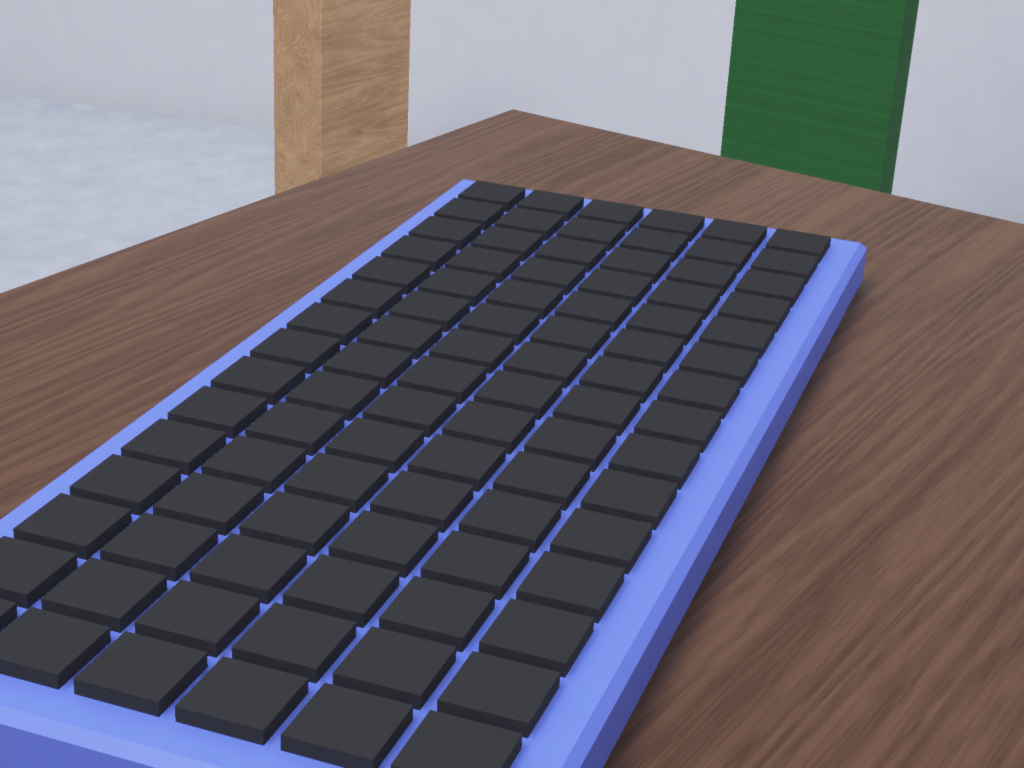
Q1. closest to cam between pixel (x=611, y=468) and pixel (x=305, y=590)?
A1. pixel (x=305, y=590)

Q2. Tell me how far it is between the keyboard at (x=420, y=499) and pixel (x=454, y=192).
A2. about 0.207m

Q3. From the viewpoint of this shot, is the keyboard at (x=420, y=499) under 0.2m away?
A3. no

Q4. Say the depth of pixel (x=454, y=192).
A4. about 0.538m

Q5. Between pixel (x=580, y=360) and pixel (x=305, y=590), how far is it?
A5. about 0.123m

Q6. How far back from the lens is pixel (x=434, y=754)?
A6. about 0.273m

